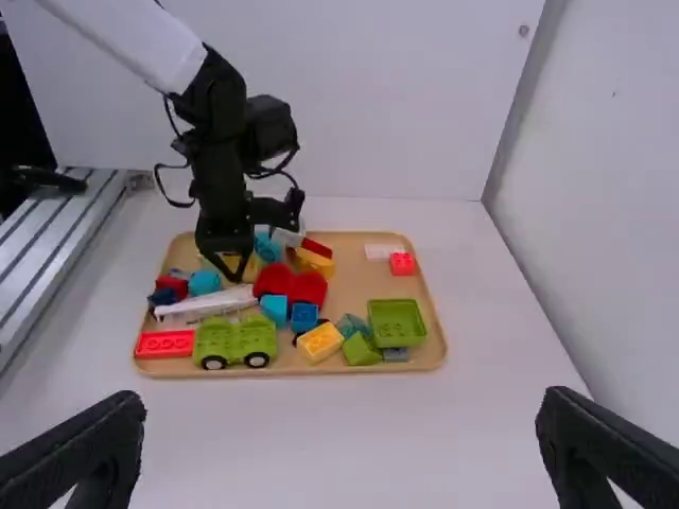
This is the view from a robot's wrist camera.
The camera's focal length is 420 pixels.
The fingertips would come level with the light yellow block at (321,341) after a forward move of 336 mm.
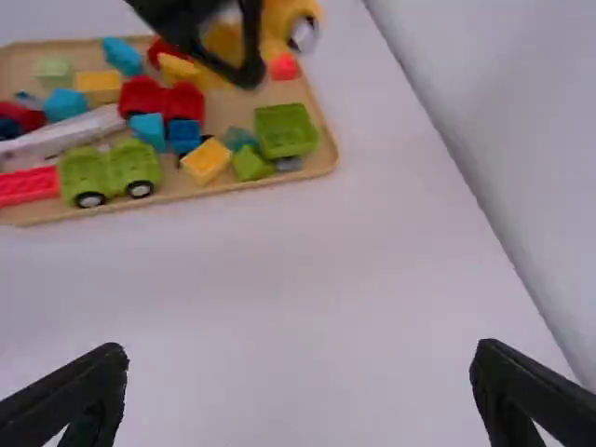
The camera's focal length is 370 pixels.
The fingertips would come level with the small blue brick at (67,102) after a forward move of 346 mm.
